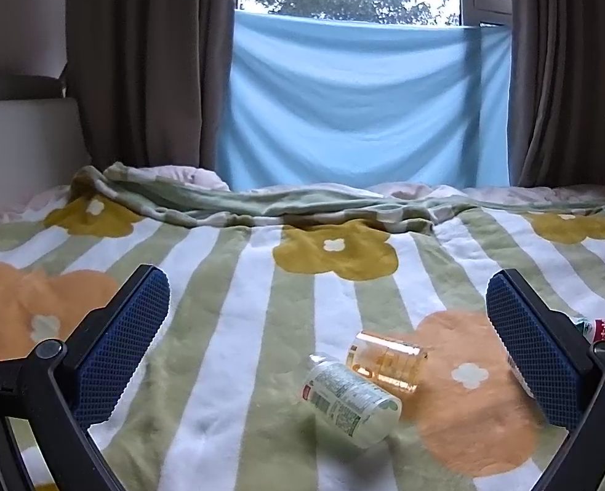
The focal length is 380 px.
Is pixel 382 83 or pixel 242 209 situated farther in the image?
pixel 382 83

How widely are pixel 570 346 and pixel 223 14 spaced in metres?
1.13

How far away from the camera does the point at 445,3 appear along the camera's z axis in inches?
43.74

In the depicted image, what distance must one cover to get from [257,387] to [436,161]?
106.2 centimetres

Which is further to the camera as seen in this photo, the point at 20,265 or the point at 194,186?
the point at 194,186

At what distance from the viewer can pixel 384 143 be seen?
1217 millimetres

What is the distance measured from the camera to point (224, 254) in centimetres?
75.5

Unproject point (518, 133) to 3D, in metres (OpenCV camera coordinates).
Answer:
(0.733, -0.355, 1.096)

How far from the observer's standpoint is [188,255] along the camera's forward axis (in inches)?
28.91

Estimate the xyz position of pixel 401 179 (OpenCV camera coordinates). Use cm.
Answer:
(33.9, -22.0, 125.7)

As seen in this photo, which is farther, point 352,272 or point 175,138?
point 175,138

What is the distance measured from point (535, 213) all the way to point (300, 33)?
35.56 inches

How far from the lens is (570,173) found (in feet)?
3.63

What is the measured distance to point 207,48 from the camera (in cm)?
95.3

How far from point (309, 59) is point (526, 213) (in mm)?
813

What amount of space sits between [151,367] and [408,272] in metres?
0.49

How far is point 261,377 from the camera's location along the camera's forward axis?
46.9 cm

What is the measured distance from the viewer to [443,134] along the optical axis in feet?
3.99

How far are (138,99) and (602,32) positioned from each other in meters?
1.62

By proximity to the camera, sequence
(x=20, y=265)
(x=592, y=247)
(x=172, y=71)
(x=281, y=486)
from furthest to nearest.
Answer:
(x=172, y=71) → (x=592, y=247) → (x=20, y=265) → (x=281, y=486)

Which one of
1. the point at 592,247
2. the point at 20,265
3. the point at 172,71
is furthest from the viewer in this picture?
the point at 172,71

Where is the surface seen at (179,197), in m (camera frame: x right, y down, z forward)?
(-0.297, -0.107, 0.878)

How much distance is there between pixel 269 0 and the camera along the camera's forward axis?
1.10 meters
